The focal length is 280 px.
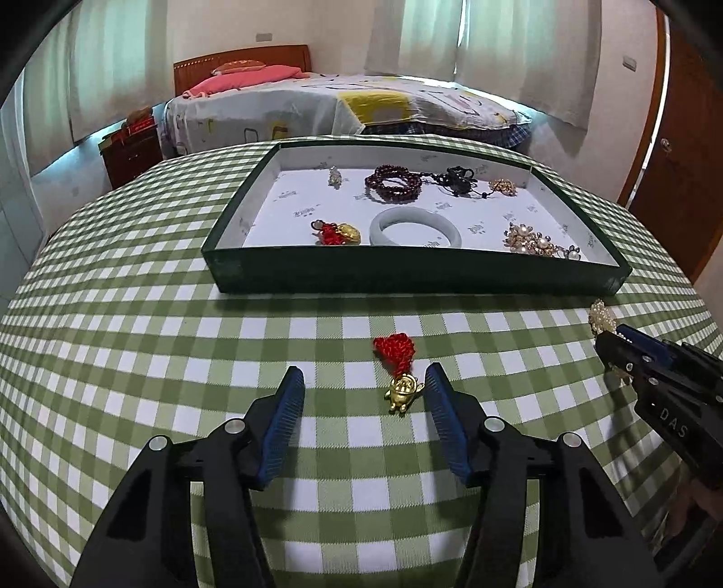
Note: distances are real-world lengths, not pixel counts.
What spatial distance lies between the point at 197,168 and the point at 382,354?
38.9cm

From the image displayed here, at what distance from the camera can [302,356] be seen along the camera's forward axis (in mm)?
136

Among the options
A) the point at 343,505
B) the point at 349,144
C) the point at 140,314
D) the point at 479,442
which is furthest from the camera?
the point at 349,144

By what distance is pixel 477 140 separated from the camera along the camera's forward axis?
2.999ft

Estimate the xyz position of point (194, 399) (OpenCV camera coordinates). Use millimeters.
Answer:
(-85, 48, 113)

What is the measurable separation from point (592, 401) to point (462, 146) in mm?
525

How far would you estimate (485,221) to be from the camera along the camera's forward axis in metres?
0.236

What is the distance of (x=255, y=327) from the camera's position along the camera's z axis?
146mm

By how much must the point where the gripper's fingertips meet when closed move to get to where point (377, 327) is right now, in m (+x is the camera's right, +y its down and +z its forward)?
(0.007, -0.021, 0.020)

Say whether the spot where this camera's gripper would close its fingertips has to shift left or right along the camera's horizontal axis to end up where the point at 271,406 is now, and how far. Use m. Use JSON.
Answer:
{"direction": "left", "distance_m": 0.030}

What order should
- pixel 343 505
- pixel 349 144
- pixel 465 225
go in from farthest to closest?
pixel 349 144 > pixel 465 225 > pixel 343 505

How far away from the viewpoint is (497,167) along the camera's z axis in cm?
29.8

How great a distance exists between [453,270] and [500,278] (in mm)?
35

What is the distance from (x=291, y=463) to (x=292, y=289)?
0.320ft

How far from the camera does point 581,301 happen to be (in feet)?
0.574

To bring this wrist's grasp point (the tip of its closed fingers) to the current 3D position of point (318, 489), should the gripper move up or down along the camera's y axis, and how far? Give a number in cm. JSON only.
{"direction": "down", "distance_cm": 4.1}

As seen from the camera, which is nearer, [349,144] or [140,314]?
[140,314]

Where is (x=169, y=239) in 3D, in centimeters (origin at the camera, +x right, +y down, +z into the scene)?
(-17.8, -5.8, 20.2)

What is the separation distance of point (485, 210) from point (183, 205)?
1.067 ft

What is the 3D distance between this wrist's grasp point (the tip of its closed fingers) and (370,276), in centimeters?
5.5

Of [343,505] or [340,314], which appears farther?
[340,314]

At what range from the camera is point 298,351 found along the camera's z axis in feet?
0.452

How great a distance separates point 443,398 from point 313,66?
307.1 centimetres

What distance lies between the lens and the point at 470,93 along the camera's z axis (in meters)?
1.219

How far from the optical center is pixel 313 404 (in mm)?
119

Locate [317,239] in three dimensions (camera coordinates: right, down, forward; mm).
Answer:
(-35, -47, 200)

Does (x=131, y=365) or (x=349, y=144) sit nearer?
(x=131, y=365)
